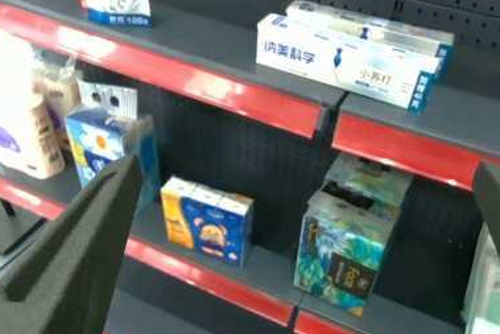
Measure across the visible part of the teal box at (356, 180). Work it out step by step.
True size ≈ 13.2 cm
Endpoints: (329, 170), (403, 198)
Size in the image = √((403 − 329)² + (198 − 170)²) = 79 px
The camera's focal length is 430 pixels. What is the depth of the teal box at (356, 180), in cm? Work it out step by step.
Depth = focal length × true size ÷ size in the image = 430 × 13.2 ÷ 79 = 71.8 cm
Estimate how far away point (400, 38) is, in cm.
55.5
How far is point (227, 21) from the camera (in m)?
0.659
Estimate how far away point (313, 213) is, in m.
0.666
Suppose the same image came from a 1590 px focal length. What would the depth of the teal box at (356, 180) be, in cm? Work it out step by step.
Depth = focal length × true size ÷ size in the image = 1590 × 13.2 ÷ 79 = 265.7 cm
